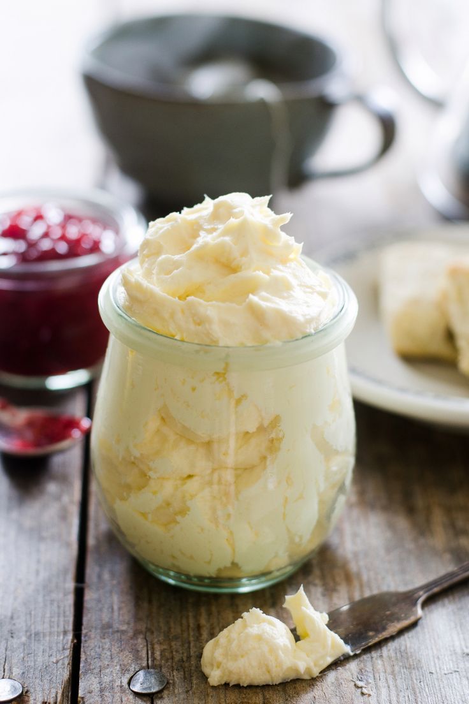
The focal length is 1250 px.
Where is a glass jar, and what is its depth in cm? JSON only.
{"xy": [223, 449], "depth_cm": 32.4}
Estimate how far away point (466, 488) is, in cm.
39.9
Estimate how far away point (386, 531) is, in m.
0.38
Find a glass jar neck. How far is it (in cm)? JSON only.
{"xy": [229, 354], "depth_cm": 31.6}
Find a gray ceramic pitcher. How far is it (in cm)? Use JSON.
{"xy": [218, 120], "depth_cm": 50.3}
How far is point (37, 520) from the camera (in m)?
0.38
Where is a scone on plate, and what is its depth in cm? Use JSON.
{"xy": [418, 299], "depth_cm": 44.2}
